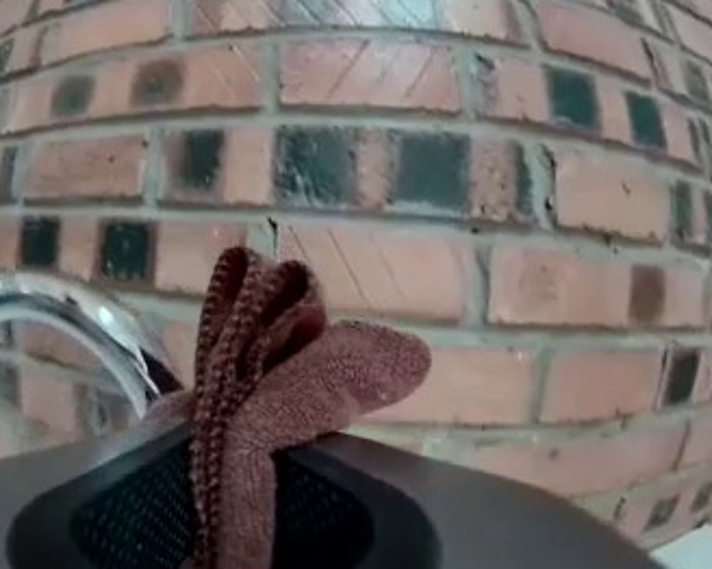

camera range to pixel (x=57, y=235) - 6.4 inches
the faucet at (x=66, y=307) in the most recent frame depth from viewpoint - 3.5 inches
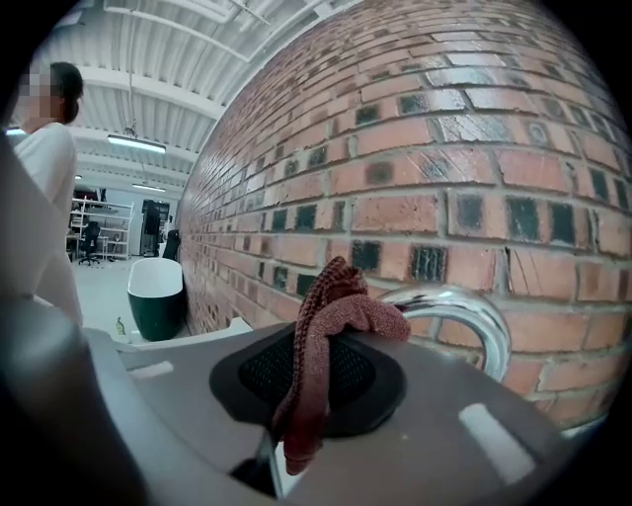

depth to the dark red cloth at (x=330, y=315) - 3.3 inches
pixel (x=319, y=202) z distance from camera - 9.9 inches
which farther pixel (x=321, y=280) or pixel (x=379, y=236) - pixel (x=379, y=236)
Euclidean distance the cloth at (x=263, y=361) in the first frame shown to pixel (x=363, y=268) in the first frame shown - 4.4 inches
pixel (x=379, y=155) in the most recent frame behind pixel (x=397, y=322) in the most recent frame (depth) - 3.8 inches
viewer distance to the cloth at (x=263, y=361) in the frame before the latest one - 3.5 inches
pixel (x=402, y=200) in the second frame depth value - 6.7 inches
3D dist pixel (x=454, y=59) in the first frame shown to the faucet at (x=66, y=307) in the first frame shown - 10.0 inches
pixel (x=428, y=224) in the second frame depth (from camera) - 5.9 inches
